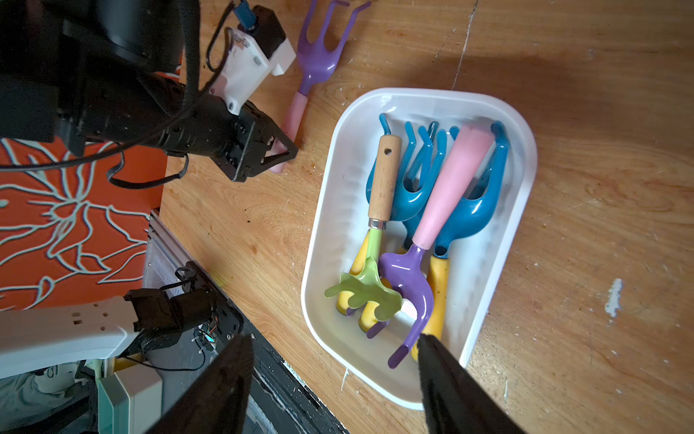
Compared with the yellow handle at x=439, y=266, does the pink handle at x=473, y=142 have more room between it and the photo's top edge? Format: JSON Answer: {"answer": "no"}
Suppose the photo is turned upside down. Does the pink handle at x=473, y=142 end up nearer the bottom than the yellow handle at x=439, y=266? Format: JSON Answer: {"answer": "yes"}
